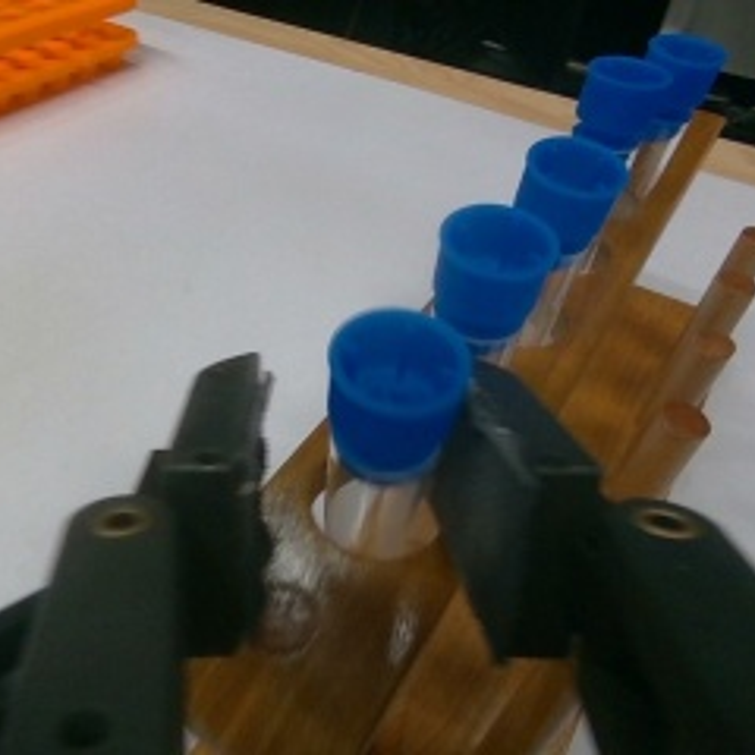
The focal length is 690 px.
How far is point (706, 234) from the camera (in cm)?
32.1
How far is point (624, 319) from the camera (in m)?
0.254
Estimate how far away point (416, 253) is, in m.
0.310
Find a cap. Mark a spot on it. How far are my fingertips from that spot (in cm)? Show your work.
Where the fingertips would meet: at (335, 416), depth ≈ 11.2 cm
Cap: at (624, 92), depth ≈ 13.1 cm
Ahead = object depth - fingertip depth = 13.1 - 11.2 = 1.9 cm
Right of the fingertips ≈ 5.7 cm
Down from the fingertips ≈ -6.1 cm
Total distance = √(ahead² + right² + down²) = √(1.9² + 5.7² + (-6.1)²) = 8.6 cm
